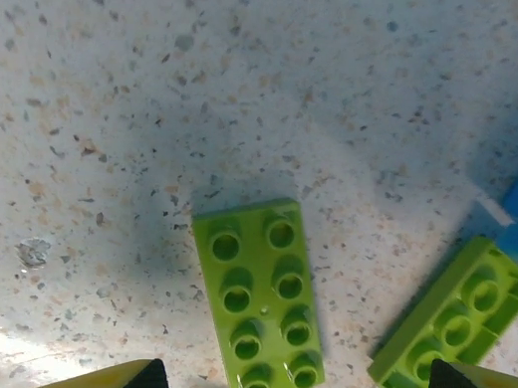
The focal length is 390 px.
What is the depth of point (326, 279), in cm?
13.3
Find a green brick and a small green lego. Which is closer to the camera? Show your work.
Green brick: at (251, 248), depth: about 11.5 cm
Small green lego: at (477, 297), depth: about 14.1 cm
Comparison: 11.5 < 14.1
Closer to the camera: green brick
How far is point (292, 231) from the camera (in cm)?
11.5
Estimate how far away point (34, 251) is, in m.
0.107
